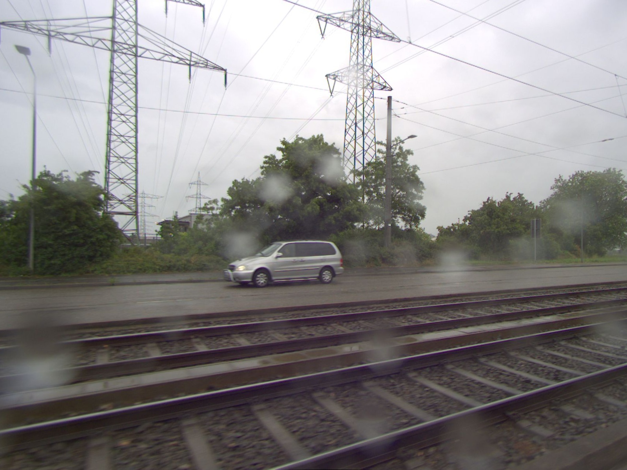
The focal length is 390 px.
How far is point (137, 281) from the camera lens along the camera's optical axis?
16.2 m

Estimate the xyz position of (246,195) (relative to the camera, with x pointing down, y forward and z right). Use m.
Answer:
(-2.14, 21.75, -3.72)

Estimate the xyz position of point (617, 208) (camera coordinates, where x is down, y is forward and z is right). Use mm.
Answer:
(-4550, 66788, 54455)

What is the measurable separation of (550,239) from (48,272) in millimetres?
44235

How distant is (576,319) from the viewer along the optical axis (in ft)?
25.7

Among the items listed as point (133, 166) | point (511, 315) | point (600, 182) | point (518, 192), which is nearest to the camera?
point (511, 315)

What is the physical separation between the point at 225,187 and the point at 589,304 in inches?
756

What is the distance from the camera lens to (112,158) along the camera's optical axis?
35.9m

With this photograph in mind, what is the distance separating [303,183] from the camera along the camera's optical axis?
2466 cm

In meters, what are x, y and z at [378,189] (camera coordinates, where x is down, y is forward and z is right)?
(-3.28, 29.04, 4.93)

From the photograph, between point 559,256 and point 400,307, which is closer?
point 400,307

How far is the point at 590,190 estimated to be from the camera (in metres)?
66.1

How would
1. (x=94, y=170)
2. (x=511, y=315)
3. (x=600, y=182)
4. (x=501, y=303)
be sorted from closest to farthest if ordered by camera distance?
(x=511, y=315) → (x=501, y=303) → (x=94, y=170) → (x=600, y=182)

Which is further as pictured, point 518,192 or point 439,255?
point 518,192

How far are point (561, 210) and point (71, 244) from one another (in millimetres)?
76160

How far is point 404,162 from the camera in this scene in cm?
3112

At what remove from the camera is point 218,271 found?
20987 millimetres

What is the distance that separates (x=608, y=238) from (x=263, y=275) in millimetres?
73313

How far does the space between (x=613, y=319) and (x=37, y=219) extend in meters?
21.3

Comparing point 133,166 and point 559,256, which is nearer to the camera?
point 133,166

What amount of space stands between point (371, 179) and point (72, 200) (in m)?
20.0

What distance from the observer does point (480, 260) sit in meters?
30.6

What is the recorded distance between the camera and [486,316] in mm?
8013
